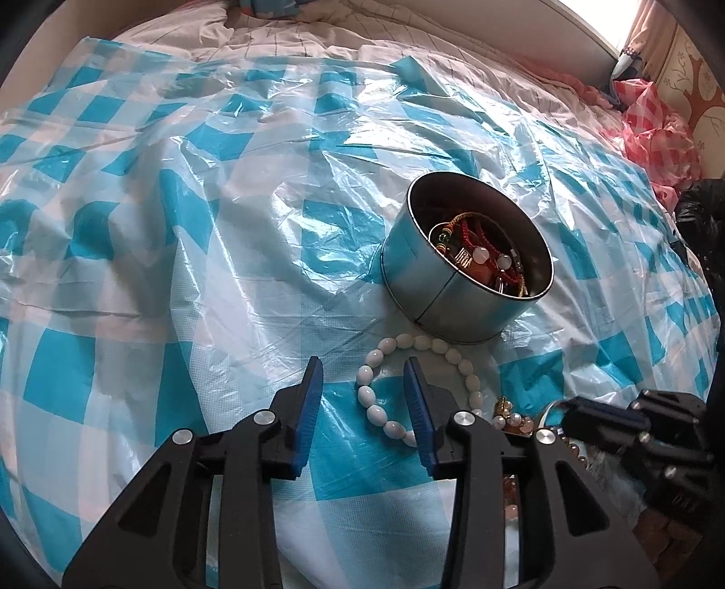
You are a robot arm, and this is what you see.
How far off is the point at (x=355, y=188) from whoever took this picture (metres)?

0.187

Given 0.36 m, is the point at (x=159, y=153) nearer the camera than that? Return a boolean.

True

Which of the point at (x=267, y=103) and the point at (x=330, y=511) is at the front, depth-wise?

point at (x=330, y=511)

Which lies at the greater depth: the point at (x=537, y=98) or the point at (x=196, y=325)?

point at (x=537, y=98)

If you stretched a string from the point at (x=196, y=325) straight to the point at (x=267, y=103), how long would it be (metres)?

0.299

Checking: how far is the point at (x=165, y=349) from my camera right now (metres)?

0.118

how far is it the point at (x=165, y=349) to the point at (x=537, y=98)
[metres]

0.897

